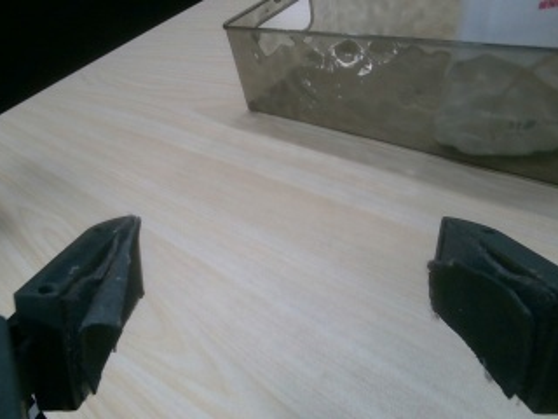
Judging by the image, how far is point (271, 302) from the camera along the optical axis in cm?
20.1

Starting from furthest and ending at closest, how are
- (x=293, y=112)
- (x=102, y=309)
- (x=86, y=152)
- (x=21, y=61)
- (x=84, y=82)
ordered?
(x=21, y=61)
(x=84, y=82)
(x=86, y=152)
(x=293, y=112)
(x=102, y=309)

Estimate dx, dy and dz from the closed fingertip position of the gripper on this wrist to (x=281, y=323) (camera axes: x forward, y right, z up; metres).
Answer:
(0.080, 0.001, -0.049)

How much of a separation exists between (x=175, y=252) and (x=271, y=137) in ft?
0.415

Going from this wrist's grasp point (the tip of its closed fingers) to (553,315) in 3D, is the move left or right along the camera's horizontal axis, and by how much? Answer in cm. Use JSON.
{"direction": "right", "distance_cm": 4.6}

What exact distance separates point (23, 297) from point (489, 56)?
0.708 feet

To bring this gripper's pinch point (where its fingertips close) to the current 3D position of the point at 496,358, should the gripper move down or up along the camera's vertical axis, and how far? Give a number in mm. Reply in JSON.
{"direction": "down", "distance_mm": 21}

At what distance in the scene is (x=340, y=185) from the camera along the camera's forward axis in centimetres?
25.4

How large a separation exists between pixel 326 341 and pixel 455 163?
14.5 centimetres

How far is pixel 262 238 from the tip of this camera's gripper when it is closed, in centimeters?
12.3

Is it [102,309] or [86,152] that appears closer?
[102,309]

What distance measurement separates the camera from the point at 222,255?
231 mm

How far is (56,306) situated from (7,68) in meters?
1.238

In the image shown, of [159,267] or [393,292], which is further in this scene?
[159,267]

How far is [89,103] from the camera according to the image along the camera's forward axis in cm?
42.9

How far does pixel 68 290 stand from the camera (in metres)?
0.064

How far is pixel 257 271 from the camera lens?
21.8cm

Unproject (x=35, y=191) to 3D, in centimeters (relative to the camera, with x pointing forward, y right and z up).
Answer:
(31.9, -21.6, 1.6)

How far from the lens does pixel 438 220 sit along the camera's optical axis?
8.69 inches

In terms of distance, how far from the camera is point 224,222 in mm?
251

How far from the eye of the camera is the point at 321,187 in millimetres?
257

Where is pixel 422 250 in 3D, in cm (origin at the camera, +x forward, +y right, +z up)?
(20.9, 7.7, -2.2)

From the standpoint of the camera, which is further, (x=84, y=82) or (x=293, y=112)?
(x=84, y=82)

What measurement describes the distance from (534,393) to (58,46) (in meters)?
1.344

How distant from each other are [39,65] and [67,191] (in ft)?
3.270

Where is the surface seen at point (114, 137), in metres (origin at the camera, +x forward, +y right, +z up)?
(0.361, -0.163, 0.071)

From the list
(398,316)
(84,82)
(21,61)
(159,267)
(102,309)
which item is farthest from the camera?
(21,61)
